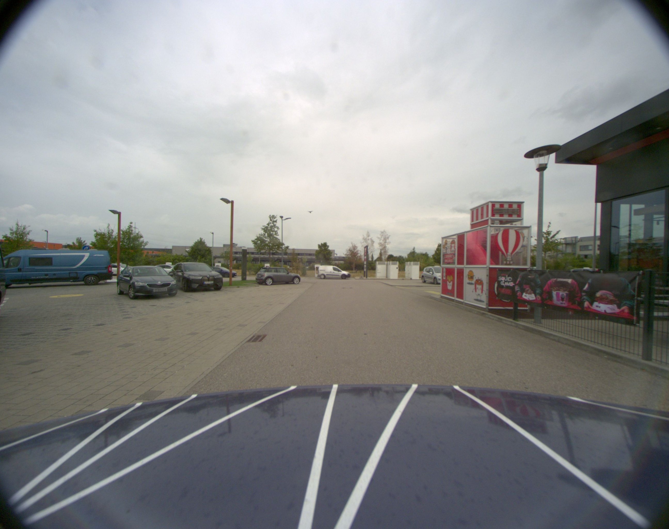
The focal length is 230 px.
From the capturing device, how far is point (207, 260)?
1381 inches

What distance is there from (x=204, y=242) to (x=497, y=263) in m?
41.1

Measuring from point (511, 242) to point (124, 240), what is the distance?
27536 mm

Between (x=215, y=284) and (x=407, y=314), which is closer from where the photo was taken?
(x=407, y=314)

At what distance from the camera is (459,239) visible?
8360mm

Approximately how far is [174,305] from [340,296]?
288 inches

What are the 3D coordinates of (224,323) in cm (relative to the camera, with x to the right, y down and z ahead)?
(-330, 165, 695)

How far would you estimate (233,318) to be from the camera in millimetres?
7588

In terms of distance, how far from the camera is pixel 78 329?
19.8 ft

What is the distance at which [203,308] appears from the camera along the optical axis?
29.4ft

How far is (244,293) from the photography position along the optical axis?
1372 centimetres

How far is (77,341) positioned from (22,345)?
91cm

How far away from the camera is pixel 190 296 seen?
1223 cm

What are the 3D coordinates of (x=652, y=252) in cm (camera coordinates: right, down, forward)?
(2889, -137, 2141)

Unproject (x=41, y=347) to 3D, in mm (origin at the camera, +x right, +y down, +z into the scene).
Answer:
(-5973, 1627, 4771)

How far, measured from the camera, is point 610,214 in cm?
954

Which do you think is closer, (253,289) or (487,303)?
(487,303)

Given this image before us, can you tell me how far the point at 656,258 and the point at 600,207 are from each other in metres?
21.1

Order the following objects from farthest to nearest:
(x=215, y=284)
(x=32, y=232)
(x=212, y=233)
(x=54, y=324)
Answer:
(x=212, y=233) > (x=32, y=232) > (x=215, y=284) > (x=54, y=324)

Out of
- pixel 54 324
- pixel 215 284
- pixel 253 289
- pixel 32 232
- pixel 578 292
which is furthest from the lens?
pixel 32 232

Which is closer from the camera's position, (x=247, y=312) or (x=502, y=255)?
(x=502, y=255)

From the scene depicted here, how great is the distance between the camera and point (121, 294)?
11546 mm

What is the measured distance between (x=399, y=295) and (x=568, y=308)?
27.4 ft
